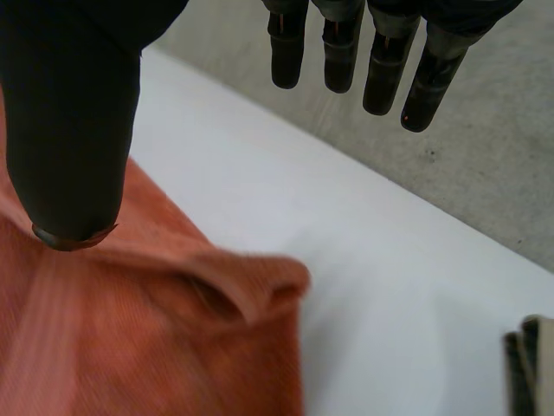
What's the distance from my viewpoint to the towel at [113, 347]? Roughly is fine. The depth is 22 centimetres.
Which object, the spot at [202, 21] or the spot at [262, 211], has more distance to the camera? the spot at [202, 21]
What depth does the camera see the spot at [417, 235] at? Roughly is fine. I'd say 48 centimetres.
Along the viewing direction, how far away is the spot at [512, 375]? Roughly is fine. The spot at [512, 375] sits about 31 centimetres away.
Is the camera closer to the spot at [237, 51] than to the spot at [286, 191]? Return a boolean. False
